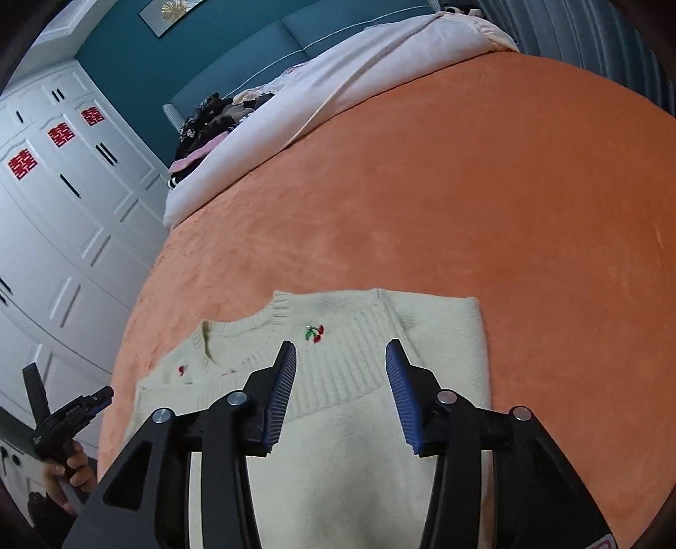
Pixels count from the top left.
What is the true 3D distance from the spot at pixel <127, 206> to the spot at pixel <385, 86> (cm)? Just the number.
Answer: 164.7
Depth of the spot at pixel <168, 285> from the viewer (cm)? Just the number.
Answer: 56.2
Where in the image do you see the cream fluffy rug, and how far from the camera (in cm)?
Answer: not in view
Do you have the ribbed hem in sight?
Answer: yes
